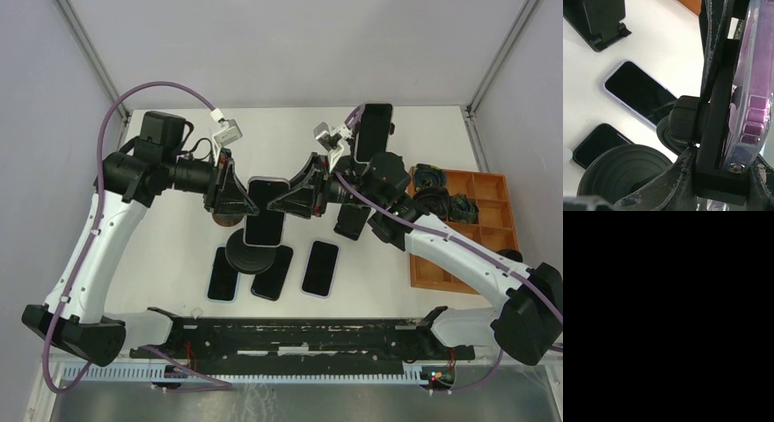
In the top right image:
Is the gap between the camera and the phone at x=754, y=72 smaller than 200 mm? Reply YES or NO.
YES
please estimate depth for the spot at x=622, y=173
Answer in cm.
I'd estimate 29.2 cm.
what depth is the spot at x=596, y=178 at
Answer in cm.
The camera is 28.0 cm from the spot at x=596, y=178.
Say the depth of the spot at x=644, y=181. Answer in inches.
About 11.7 in.
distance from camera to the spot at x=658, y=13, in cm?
The spot at x=658, y=13 sits about 54.9 cm away.
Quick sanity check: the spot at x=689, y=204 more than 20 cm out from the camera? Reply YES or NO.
NO
